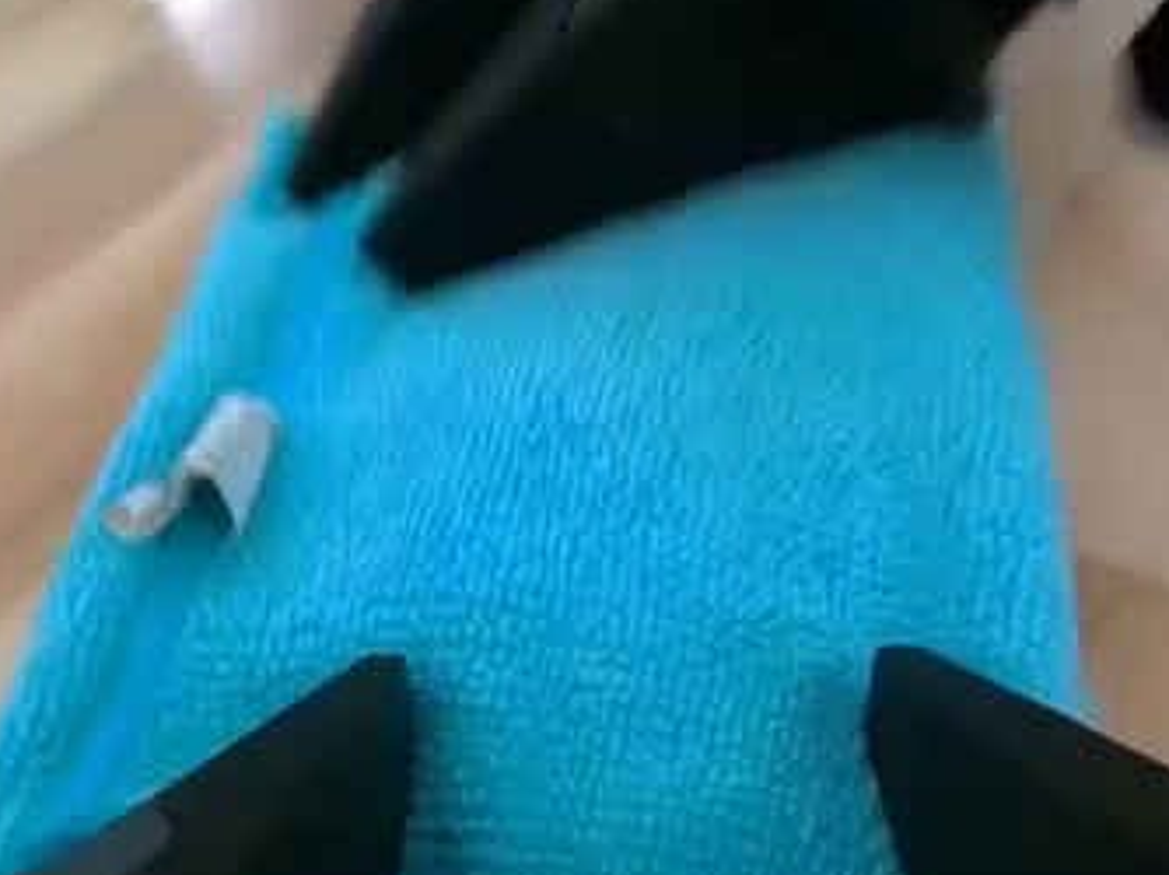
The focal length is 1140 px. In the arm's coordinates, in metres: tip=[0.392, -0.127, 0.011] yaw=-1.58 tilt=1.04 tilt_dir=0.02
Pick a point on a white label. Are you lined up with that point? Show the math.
White label: at (187, 474)
Spot straight below the gripper: (632, 702)
Gap right in the image ~ -0.048 m
Gap up in the image ~ 0.028 m
Image right, in the arm's axes = (cos(yaw), sin(yaw)) = (cos(-1.58), sin(-1.58)) = (-0.009, -1.000)
Image up, in the arm's axes = (-sin(yaw), cos(yaw)) = (1.000, -0.009)
Move = gap right * image right + gap up * image up = -0.048 * (-0.009, -1.000) + 0.028 * (1.000, -0.009) = (0.028, 0.048) m
Goal = tip + move = (0.392, -0.127) + (0.028, 0.048) = (0.420, -0.079) m
Length of the move = sqrt(0.028**2 + 0.048**2) = 0.056 m
Lined up (within 0.02 m)? 0.056 >= 0.02, so no
